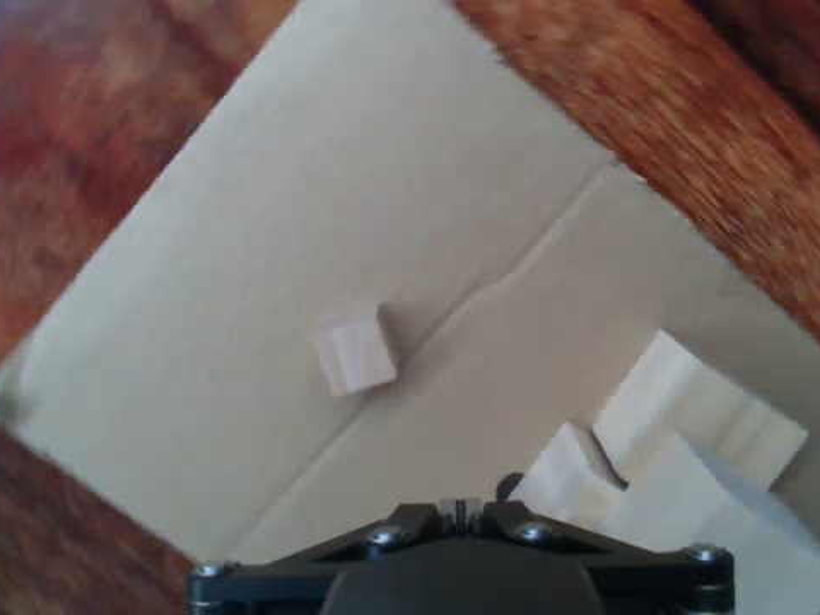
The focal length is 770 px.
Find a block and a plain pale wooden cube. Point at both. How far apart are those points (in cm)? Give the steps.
Block: pixel (672, 395), depth ≈ 33.7 cm
Plain pale wooden cube: pixel (354, 347), depth ≈ 34.1 cm
Gap in the image plane ≈ 14.1 cm
Depth gap = 34.1 − 33.7 = 0.4 cm
Straight-line distance = √(gap in the image plane² + depth gap²) = √(14.1² + 0.4²) = 14.1 cm
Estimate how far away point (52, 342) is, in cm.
36.5
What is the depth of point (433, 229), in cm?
36.2
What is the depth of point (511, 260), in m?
0.369
